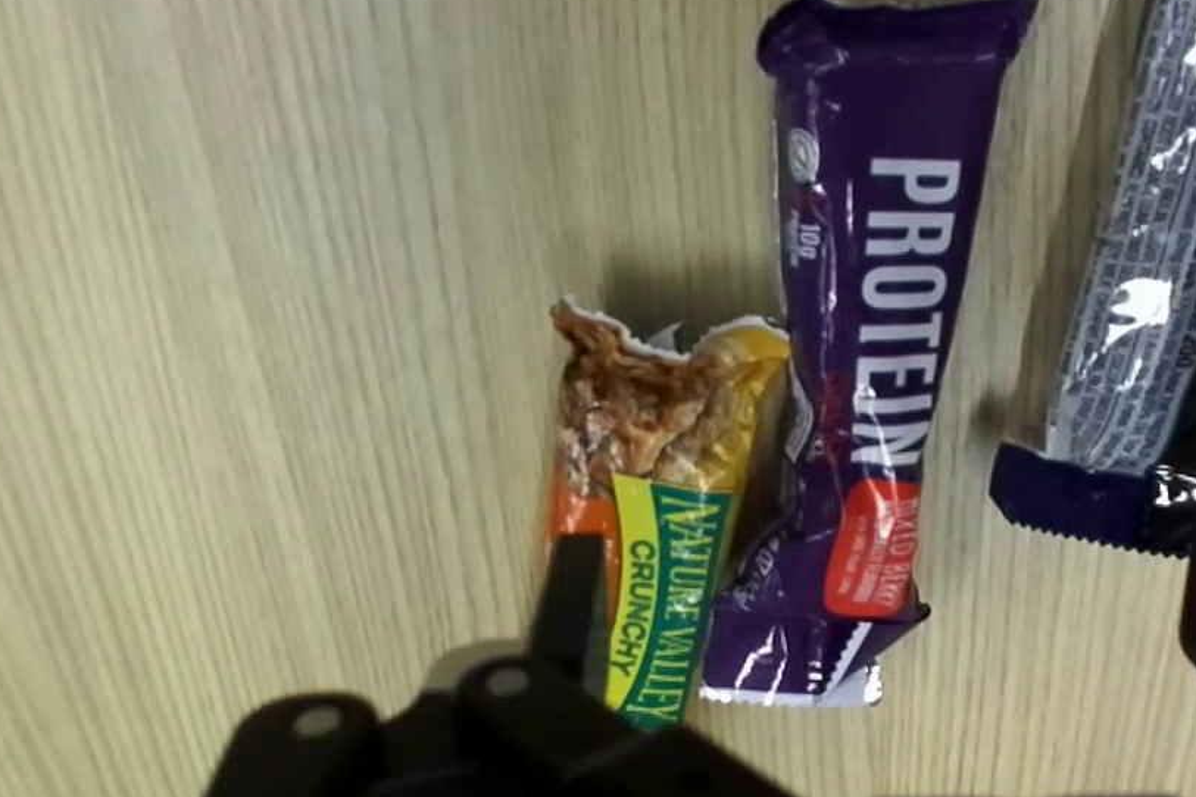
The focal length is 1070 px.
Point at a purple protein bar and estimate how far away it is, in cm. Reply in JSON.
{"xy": [884, 72], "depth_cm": 18.2}
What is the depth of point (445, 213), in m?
0.226
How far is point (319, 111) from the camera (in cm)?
22.0
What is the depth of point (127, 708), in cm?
30.7
